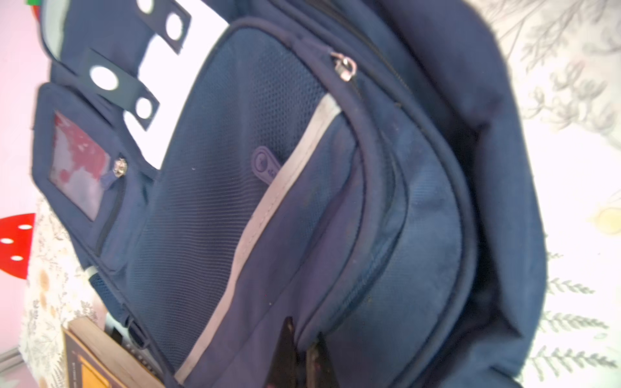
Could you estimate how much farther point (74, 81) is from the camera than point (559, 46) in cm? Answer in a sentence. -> Compared with point (559, 46), point (74, 81) is farther from the lens by 7.7 cm.
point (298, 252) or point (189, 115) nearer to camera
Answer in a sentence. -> Of the two, point (298, 252) and point (189, 115), the one nearest the camera is point (298, 252).
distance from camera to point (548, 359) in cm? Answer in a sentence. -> The photo places point (548, 359) at a depth of 12.4 cm.
